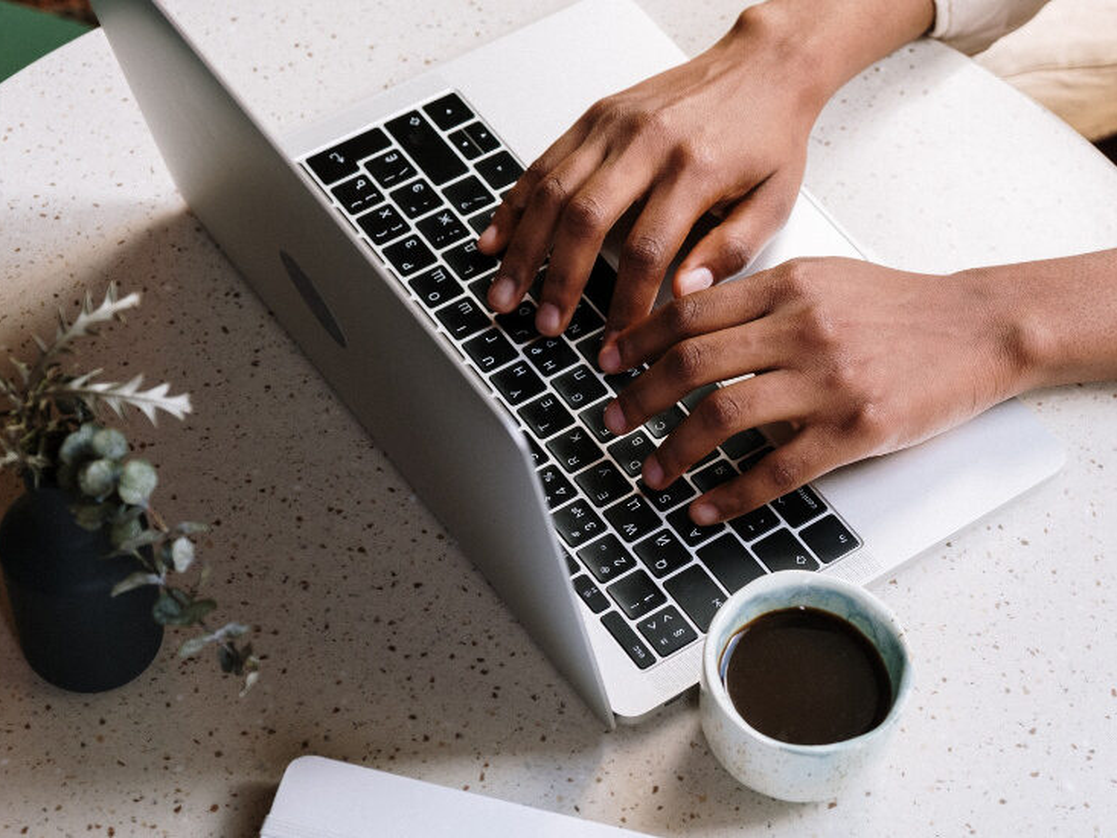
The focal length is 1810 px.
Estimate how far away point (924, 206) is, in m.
0.855
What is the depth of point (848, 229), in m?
0.841
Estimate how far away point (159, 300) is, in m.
0.801
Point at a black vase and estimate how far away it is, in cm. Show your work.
Position in the image: (73, 598)
Edges: (19, 498), (121, 684)
Size in pixels = √((121 - 19)² + (684 - 498)²) = 212 px
Actual size ≈ 7.6 cm
Distance from the camera = focal length · actual size / size in pixels = 1810 · 7.6 / 212 = 64.9 cm
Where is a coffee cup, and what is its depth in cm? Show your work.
Position in the image: (796, 665)
Edges: (780, 799), (823, 576)
Size in pixels = √((823 - 780)² + (799 - 576)²) = 227 px
Actual size ≈ 8.2 cm
Distance from the camera = focal length · actual size / size in pixels = 1810 · 8.2 / 227 = 65.4 cm
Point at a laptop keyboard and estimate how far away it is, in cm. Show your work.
Position in the image: (564, 390)
Edges: (368, 134), (724, 596)
Size in pixels = √((724 - 368)² + (596 - 134)²) = 583 px
Actual size ≈ 24.4 cm
Distance from the camera = focal length · actual size / size in pixels = 1810 · 24.4 / 583 = 75.8 cm
